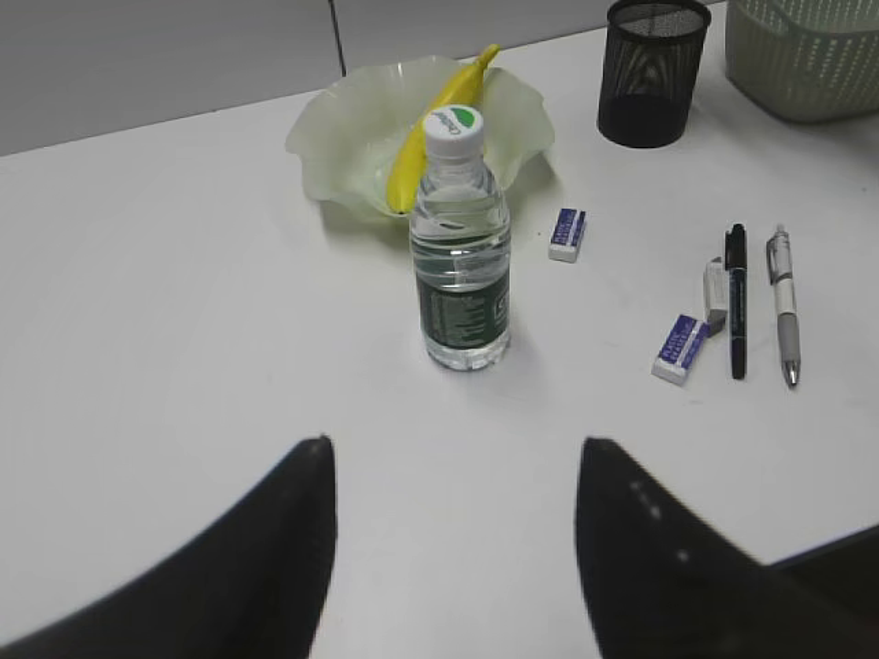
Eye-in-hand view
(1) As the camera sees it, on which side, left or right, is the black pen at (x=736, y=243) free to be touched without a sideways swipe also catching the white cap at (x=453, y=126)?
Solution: Right.
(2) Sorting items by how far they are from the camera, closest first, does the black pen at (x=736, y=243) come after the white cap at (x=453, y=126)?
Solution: Yes.
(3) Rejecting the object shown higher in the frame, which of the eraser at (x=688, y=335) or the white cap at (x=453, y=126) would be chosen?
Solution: The eraser.
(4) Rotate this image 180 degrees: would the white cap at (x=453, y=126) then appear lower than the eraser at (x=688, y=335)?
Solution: Yes.
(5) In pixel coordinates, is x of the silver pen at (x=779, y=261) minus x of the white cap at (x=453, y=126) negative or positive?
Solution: Positive.
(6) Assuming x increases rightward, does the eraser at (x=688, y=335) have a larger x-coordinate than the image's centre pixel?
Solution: Yes.
